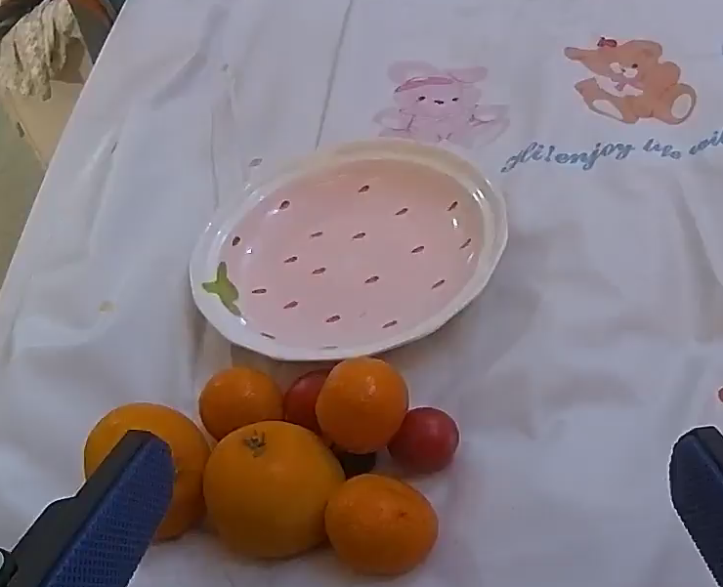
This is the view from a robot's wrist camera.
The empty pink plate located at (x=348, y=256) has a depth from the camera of 15.3 inches.
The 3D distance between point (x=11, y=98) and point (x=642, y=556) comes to 41.9 inches.
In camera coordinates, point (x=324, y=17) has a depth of 24.8 inches.
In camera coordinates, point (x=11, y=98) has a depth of 34.1 inches.
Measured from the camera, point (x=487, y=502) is 9.5 inches away.
